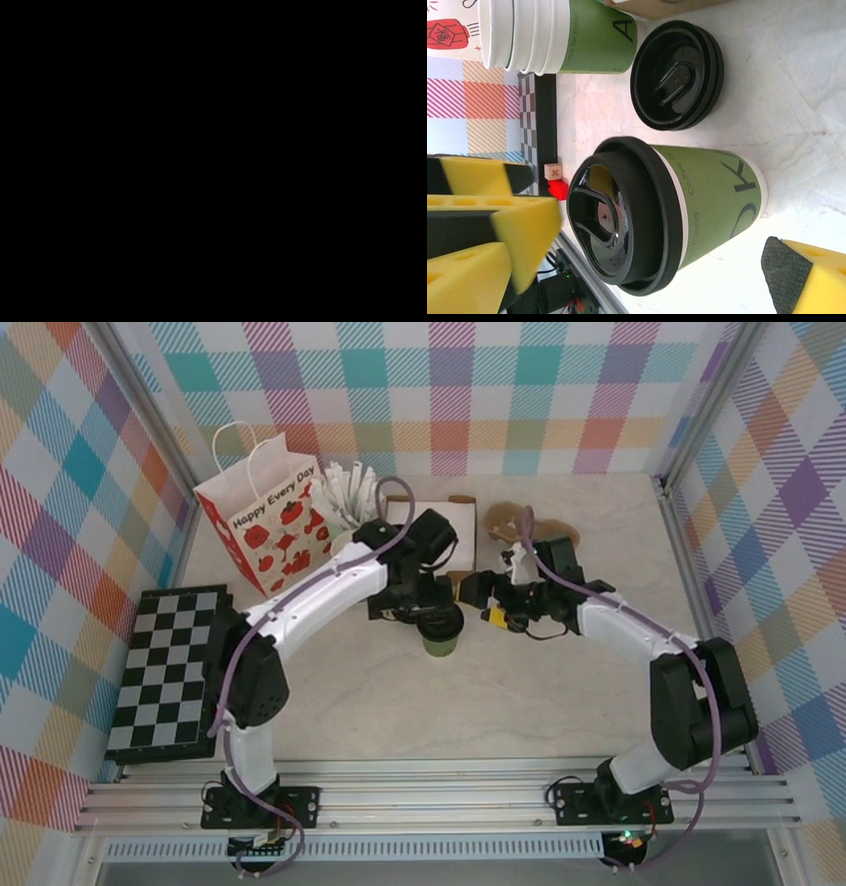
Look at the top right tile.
Prompt: How far do I need to slide sideways to line up with the loose black lid at column 677, row 75? (Unit: mm) Roughly is fine. Tell me briefly.
Response: Maybe 37 millimeters right.

Prompt: The takeout coffee at column 676, row 217 sideways from the fingers: how far? (Unit: mm) Roughly is fine. Reply in plain English.
Response: 18 millimeters right to line up with the takeout coffee at column 676, row 217.

Prompt: wrist cam: the loose black lid at column 677, row 75 above or below the jaws' center line, how far
(Unit: mm) Roughly is fine. Tell me briefly.
Response: 38 millimeters up in the tool frame.

Prompt: Would a 300 millimeters advance of the TCP along its approach vector fall short of the loose black lid at column 677, row 75? Answer yes or no.
Response: No.

Prompt: Along the viewing direction, how far away is the takeout coffee at column 676, row 217? (Unit: mm) Roughly is fine. Tell me briefly.
Response: 115 millimeters or so.

